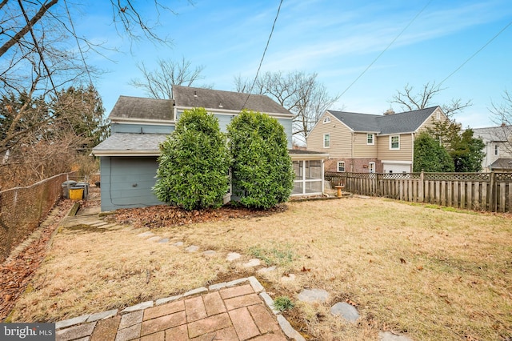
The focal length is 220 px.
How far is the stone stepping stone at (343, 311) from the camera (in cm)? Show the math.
Edge pixels: (332, 305), (358, 318)
Actual size ≈ 30.5 cm
Apparent size = sqrt((358 - 332)^2 + (318 - 305)^2) = 29 px
Distance = focal length * actual size / apparent size = 220 * 30.5 / 29 = 231.4 cm
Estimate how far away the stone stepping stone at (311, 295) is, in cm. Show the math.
Edge pixels: (297, 295), (329, 296)
Actual size ≈ 38.4 cm
Apparent size = sqrt((329 - 297)^2 + (296 - 295)^2) = 32 px
Distance = focal length * actual size / apparent size = 220 * 38.4 / 32 = 264.0 cm
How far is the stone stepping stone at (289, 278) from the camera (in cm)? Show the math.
Edge pixels: (280, 278), (295, 277)
Actual size ≈ 20.5 cm
Apparent size = sqrt((295 - 280)^2 + (278 - 277)^2) = 15 px
Distance = focal length * actual size / apparent size = 220 * 20.5 / 15 = 300.7 cm
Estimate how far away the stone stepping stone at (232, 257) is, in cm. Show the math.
Edge pixels: (226, 260), (241, 254)
Actual size ≈ 26.9 cm
Apparent size = sqrt((241 - 226)^2 + (260 - 254)^2) = 16 px
Distance = focal length * actual size / apparent size = 220 * 26.9 / 16 = 369.9 cm
